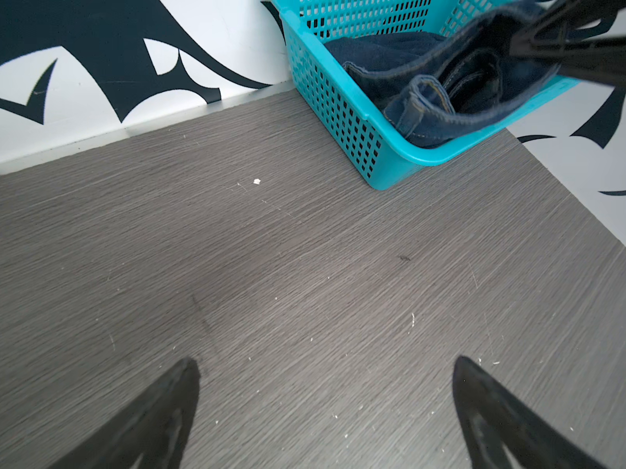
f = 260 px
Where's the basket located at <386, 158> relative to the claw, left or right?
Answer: My answer: right.
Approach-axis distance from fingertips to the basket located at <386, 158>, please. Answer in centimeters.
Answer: Approximately 19.2 centimeters.
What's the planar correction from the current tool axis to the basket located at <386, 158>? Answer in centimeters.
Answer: It's 6.6 centimeters to the right and 2.7 centimeters up in the gripper's frame.
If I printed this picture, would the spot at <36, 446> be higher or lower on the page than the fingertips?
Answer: The spot at <36, 446> is lower in the picture.
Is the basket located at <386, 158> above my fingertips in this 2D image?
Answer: Yes.
